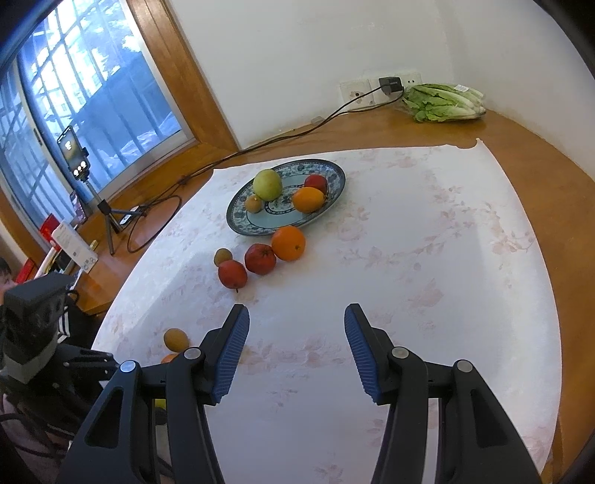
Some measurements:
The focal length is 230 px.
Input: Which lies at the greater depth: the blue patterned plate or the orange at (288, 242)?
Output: the blue patterned plate
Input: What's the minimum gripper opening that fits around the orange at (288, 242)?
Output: roughly 1.4 inches
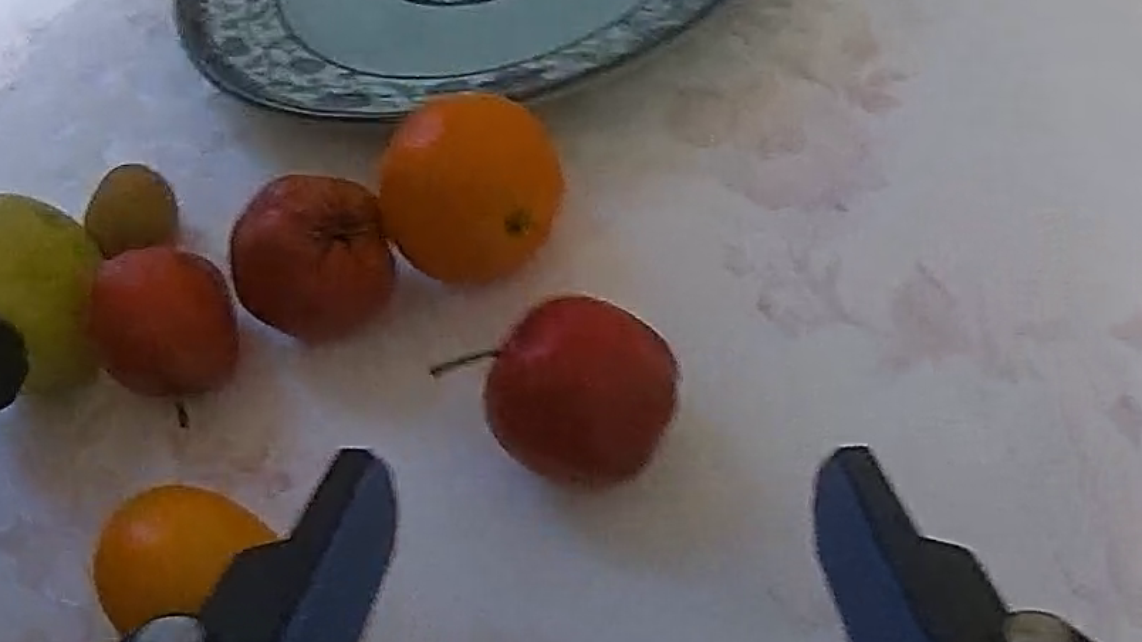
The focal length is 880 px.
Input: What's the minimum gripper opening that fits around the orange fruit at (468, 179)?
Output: roughly 1.3 inches
